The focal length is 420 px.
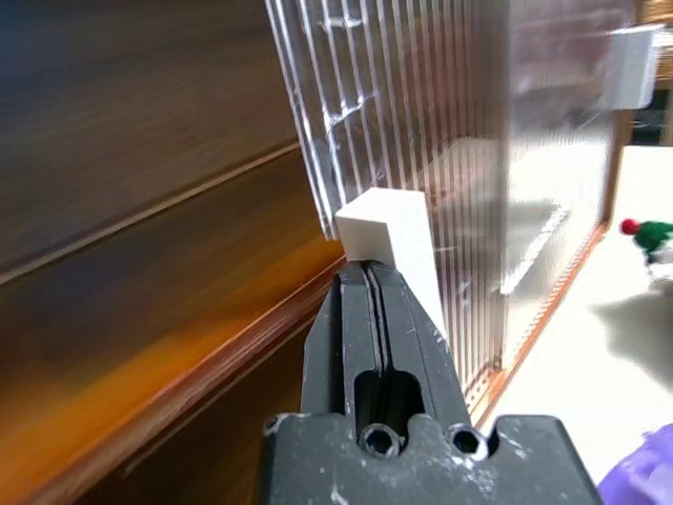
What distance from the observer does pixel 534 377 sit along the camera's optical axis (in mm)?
258

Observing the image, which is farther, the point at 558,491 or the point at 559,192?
the point at 559,192

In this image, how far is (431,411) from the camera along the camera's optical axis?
2.64 inches

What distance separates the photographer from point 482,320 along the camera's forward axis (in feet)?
0.700

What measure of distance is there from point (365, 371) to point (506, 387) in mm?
218

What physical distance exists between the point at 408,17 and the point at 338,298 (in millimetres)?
97

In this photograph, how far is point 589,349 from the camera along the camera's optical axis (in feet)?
0.885

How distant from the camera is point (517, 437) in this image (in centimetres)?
6.2

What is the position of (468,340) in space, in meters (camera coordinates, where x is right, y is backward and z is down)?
(0.063, -0.197, 0.041)

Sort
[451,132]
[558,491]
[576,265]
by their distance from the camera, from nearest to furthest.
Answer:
[558,491] → [451,132] → [576,265]

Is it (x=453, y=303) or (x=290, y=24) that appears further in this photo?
(x=453, y=303)

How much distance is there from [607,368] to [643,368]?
2.0 cm

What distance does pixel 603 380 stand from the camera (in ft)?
0.811

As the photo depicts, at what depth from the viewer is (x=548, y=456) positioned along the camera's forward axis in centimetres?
5.9

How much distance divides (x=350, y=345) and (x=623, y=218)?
44.3 centimetres

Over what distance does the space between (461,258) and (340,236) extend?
7.3cm

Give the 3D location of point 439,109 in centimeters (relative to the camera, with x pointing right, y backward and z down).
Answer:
(3.5, -14.2, -5.0)

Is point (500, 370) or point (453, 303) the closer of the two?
point (453, 303)

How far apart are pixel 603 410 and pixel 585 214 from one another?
0.168 metres

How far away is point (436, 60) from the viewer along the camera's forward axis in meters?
0.137

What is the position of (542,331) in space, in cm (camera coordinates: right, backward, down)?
(14.6, -29.2, 5.5)

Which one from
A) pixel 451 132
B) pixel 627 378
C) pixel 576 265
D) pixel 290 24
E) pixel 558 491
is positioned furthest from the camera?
pixel 576 265

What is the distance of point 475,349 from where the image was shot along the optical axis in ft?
0.710
